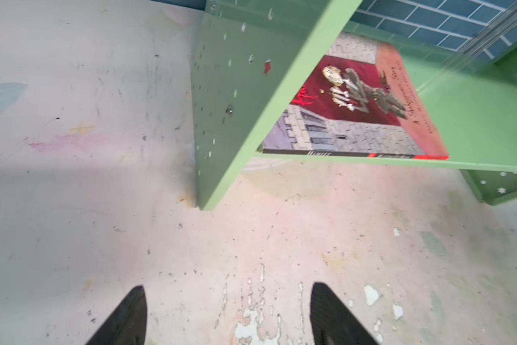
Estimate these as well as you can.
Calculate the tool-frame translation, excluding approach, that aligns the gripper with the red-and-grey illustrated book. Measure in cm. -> Right: 11.7 centimetres, up: 1.0 centimetres.
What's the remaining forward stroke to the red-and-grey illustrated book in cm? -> Approximately 15.4 centimetres.
